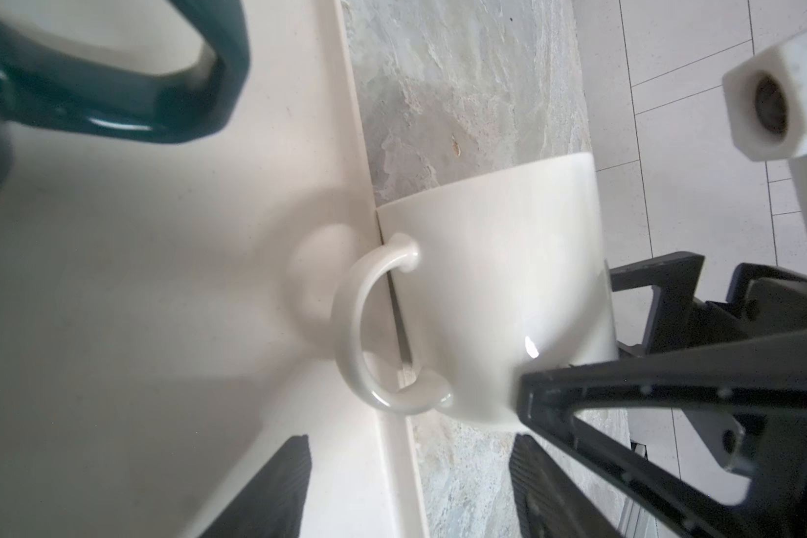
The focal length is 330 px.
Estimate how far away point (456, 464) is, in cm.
17.3
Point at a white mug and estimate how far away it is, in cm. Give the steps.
Location: (493, 243)
Edges: (454, 182), (485, 427)
Size in the image = √((485 − 454)² + (427 − 182)²) = 247 px
Actual size ≈ 8.9 cm
Depth = focal length × actual size ÷ size in the image = 330 × 8.9 ÷ 247 = 11.9 cm
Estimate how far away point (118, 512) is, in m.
0.078
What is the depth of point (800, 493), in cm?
8.9
